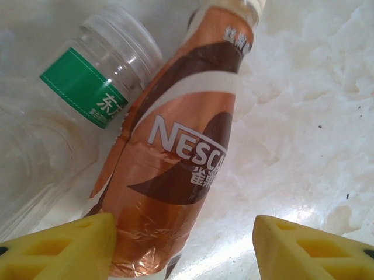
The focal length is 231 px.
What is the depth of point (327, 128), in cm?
17.5
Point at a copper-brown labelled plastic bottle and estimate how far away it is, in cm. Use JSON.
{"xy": [176, 169], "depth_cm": 9.4}
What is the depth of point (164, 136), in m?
0.095
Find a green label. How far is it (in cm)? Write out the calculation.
Location: (87, 87)
Edge pixels: (70, 105), (99, 71)
Span in the image = √((99 - 70)² + (105 - 71)²) = 45 px
Actual span ≈ 1.8 cm
Depth = focal length · actual span / span in the image = 231 · 1.8 / 45 = 9.2 cm
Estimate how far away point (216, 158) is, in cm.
10.3
